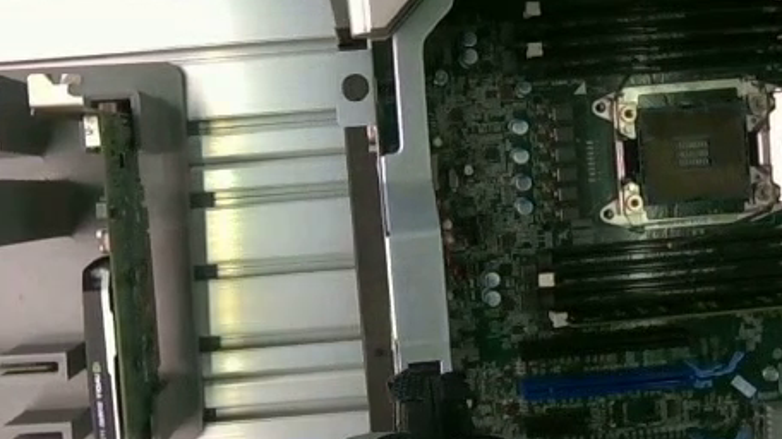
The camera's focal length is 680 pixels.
Please work out how wide the square processor chip seen at (x=693, y=148) is. Measure in inches. Return JSON.

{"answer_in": 2.3}

How far is the square processor chip seen at (x=693, y=148) from where the picture was taken in inches? Return JSON.

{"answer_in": 13.9}

